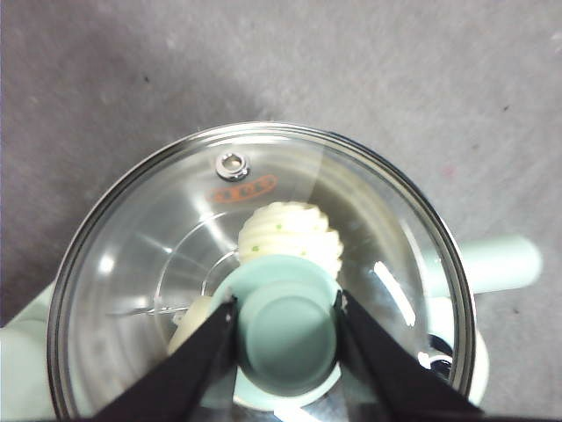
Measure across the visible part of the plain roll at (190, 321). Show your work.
Physical span ≈ 3.2 cm
Endpoints: (167, 350), (210, 297)
Apparent span = √((210 − 167)² + (350 − 297)²) = 68 px
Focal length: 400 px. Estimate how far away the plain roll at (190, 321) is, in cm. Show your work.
Distance = focal length × physical span / apparent span = 400 × 3.2 / 68 = 18.8 cm
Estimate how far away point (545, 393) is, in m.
0.340
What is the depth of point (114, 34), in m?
0.328
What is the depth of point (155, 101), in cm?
32.5
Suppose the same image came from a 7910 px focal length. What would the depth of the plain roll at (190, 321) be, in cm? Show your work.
Distance = focal length × physical span / apparent span = 7910 × 3.2 / 68 = 372.2 cm
